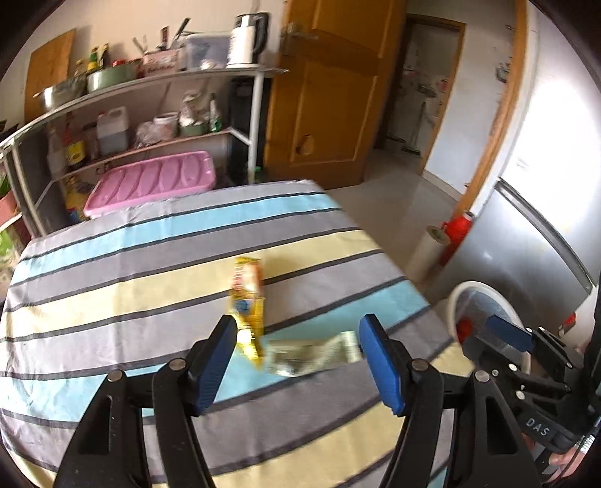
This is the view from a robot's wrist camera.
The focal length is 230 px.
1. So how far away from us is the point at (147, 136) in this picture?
Looks like 30.5 inches.
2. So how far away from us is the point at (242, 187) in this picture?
Looks like 14.1 inches.
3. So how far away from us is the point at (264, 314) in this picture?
Looks like 8.3 inches.
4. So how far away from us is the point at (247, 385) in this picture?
Looks like 6.3 inches.
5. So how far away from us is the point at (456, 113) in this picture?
Looks like 59.6 inches.
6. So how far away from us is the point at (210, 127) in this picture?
Looks like 37.0 inches.
